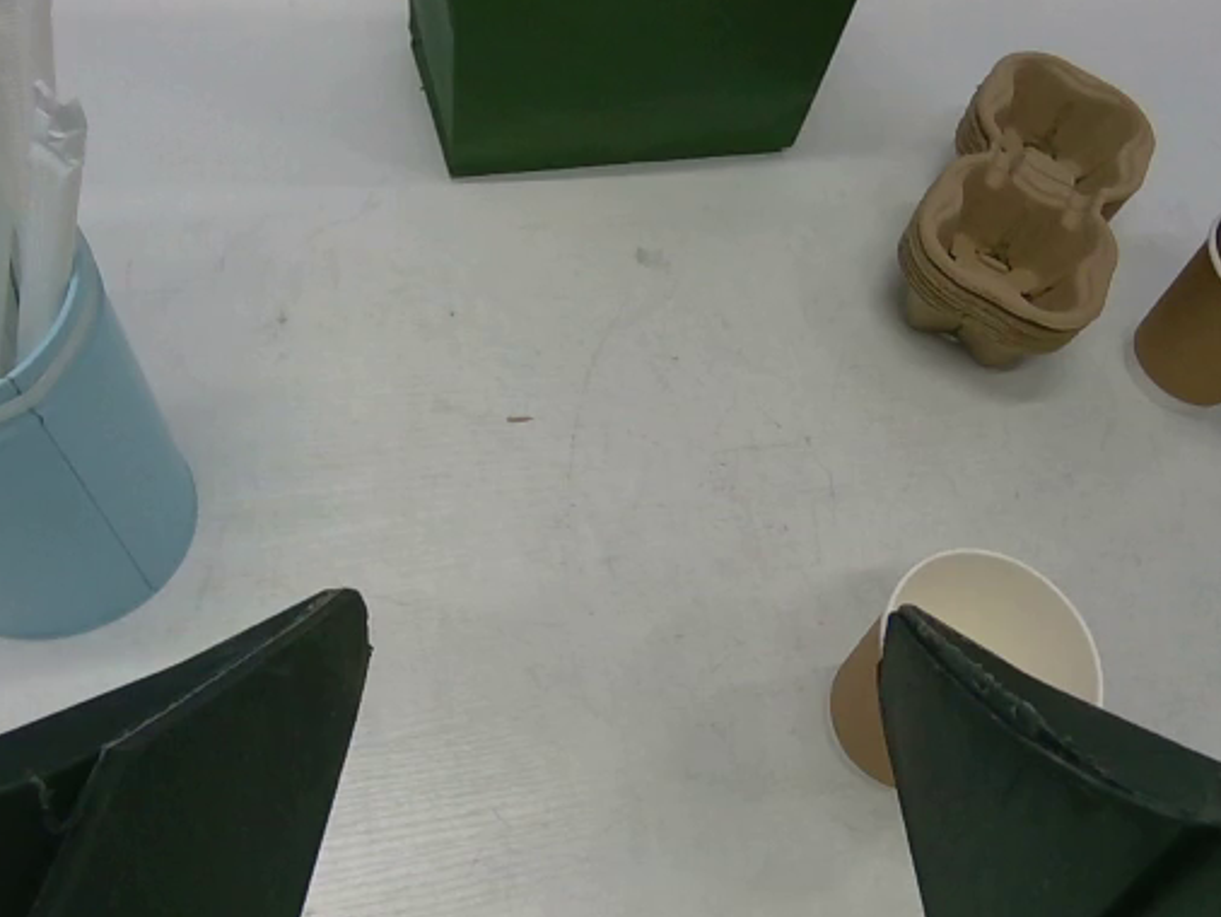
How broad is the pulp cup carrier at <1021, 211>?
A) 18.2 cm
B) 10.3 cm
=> B
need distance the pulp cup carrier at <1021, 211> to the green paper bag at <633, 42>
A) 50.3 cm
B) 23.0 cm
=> B
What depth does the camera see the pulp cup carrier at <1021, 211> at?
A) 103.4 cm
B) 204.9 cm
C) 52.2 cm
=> C
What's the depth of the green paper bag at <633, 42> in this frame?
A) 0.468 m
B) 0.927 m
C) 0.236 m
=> A
